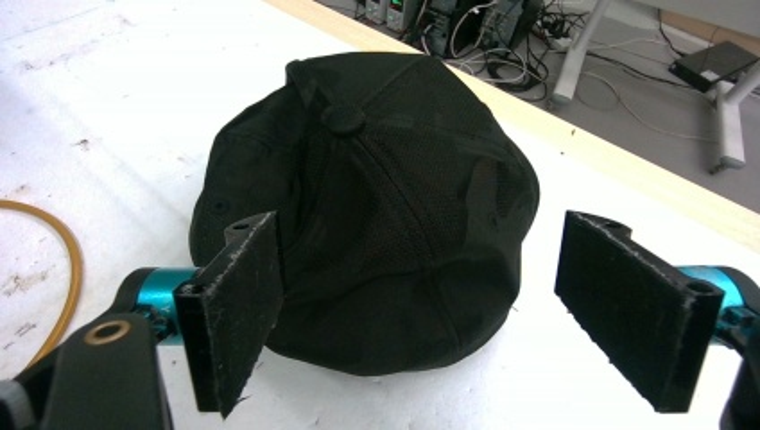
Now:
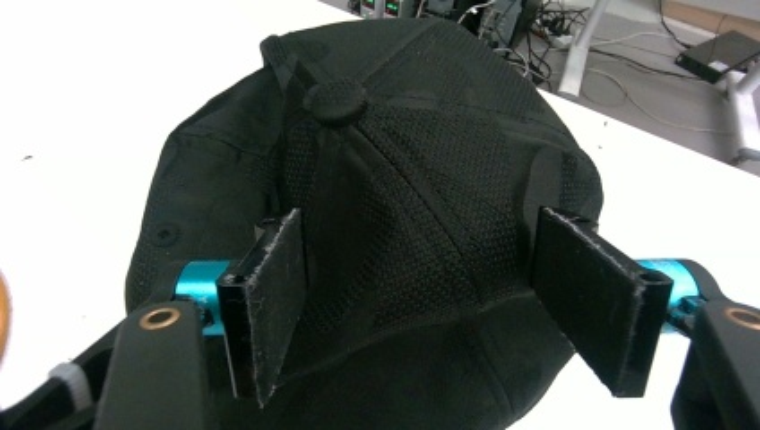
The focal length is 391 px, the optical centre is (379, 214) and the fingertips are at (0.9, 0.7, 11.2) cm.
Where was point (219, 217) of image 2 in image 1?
[256, 195]
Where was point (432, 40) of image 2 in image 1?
[414, 74]
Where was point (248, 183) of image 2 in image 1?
[276, 172]
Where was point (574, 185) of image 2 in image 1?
[507, 184]
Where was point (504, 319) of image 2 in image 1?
[457, 278]
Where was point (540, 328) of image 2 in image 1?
[483, 287]
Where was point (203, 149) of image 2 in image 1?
[244, 146]
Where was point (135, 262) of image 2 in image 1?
[199, 225]
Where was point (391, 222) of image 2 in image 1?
[376, 202]
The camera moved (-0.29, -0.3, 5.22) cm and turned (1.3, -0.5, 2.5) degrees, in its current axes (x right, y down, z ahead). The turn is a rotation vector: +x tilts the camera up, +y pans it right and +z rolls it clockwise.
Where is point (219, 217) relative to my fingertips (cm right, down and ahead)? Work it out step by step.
Match in image 1: (256, 195)
Lens distortion: small
Corrected for the turn = (256, 195) rotated by (-1.3, 0.5, -2.5) degrees = (259, 209)
Parallax in x = 259 - 219 = 40 px
Pixels from centre = 259 - 379 = -120 px
Depth = (focal length × move right - pixels from centre × move ahead) / parallax = (391 × (-0.29) - (-120) × 5.22) / 40 = (-113.39 - (-626.4)) / 40 = 513.01 / 40 = 12.8 cm
Right of the camera = (x - centre x) × depth / focal length = (219 - 379) × 12.8 / 391 = -5.2 cm
Down from the camera = (y - centre y) × depth / focal length = (217 - 214) × 12.8 / 391 = 0.1 cm
From the fingertips = (right, down, depth) - fingertips = (-5.2, 0.1, 12.8) - (0.9, 0.7, 11.2) = (-6.1, -0.6, 1.6) cm
Would the fingertips close on that exact spot? no
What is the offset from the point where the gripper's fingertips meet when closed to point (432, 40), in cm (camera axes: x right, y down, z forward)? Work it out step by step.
Match in image 1: (414, 74)
Lens distortion: small
Corrected for the turn = (414, 74) rotated by (-1.3, 0.5, -2.5) degrees = (411, 82)
Parallax in y = 82 - 40 = 42 px
Pixels from centre = 82 - 214 = -132 px
Depth = (focal length × move down - pixels from centre × move ahead) / parallax = (391 × (-0.3) - (-132) × 5.22) / 42 = (-117.3 - (-689.04)) / 42 = 571.74 / 42 = 13.6 cm
Right of the camera = (x - centre x) × depth / focal length = (432 - 379) × 13.6 / 391 = 1.8 cm
Down from the camera = (y - centre y) × depth / focal length = (40 - 214) × 13.6 / 391 = -6.1 cm
From the fingertips = (right, down, depth) - fingertips = (1.8, -6.1, 13.6) - (0.9, 0.7, 11.2) = (0.9, -6.8, 2.4) cm
Would the fingertips close on that exact spot? no
